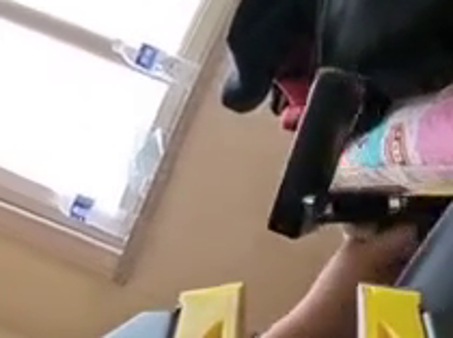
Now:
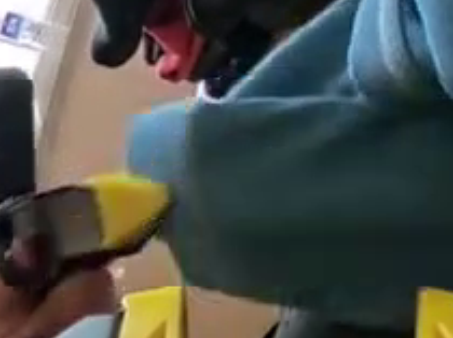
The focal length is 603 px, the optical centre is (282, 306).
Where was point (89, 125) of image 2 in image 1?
[210, 163]
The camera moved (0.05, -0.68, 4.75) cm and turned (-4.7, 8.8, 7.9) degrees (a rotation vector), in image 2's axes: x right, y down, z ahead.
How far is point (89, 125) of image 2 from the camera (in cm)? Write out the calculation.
Match in image 1: (210, 163)
Lens distortion: too large to triangulate
Depth by eye ≈ 173.6 cm
